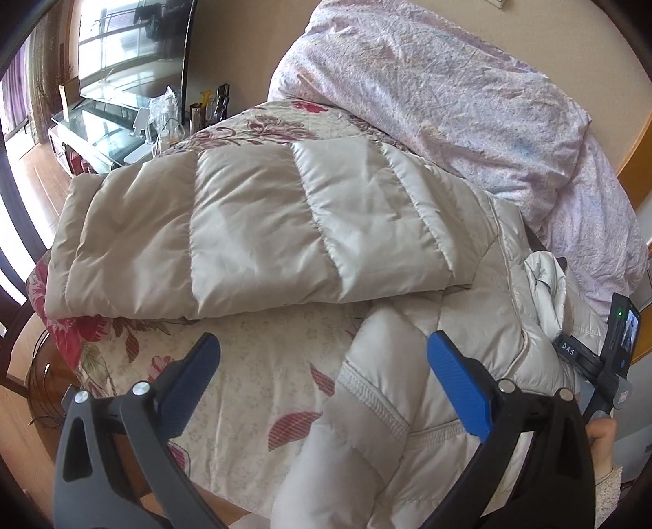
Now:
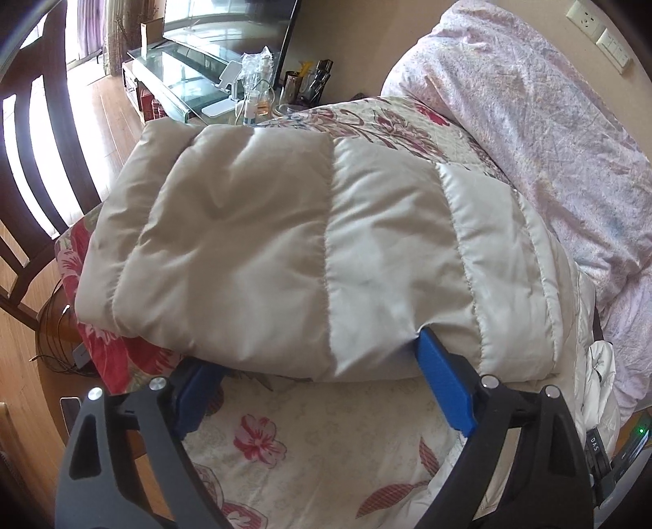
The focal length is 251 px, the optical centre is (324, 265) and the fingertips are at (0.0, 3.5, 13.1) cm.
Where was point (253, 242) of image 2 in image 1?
[143, 239]
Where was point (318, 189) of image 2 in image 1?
[183, 192]
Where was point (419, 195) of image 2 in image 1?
[262, 172]
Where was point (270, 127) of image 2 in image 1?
[155, 159]
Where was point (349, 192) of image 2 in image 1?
[205, 187]
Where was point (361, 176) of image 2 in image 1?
[214, 174]
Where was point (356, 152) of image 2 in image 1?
[212, 158]
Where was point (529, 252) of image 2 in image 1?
[390, 185]
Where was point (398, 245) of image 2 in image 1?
[240, 211]
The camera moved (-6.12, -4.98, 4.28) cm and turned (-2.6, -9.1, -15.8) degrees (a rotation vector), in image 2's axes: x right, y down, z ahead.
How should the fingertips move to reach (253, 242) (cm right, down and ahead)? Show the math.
Match in image 1: (143, 239)
Lens distortion: too large to triangulate
Estimated depth ≈ 11.9 cm
Right of the camera = (x − centre x) × depth ÷ focal length = (253 − 324) × 11.9 ÷ 251 = -3.4 cm
Down from the camera = (y − centre y) × depth ÷ focal length = (242 − 265) × 11.9 ÷ 251 = -1.1 cm
Offset = (right, down, depth) − fingertips = (-3.4, -1.1, 11.9) − (0.0, 3.5, 13.1) = (-3.4, -4.6, -1.2) cm
If I closed now, would that point be between the fingertips? no
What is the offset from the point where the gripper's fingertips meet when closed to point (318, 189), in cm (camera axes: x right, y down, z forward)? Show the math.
Match in image 1: (183, 192)
Lens distortion: too large to triangulate
Estimated depth ≈ 14.3 cm
Right of the camera ≈ -0.4 cm
Down from the camera ≈ -4.5 cm
Offset = (right, down, depth) − fingertips = (-0.4, -4.5, 14.3) − (0.0, 3.5, 13.1) = (-0.4, -8.0, 1.2) cm
If I closed now, would that point be between the fingertips? no
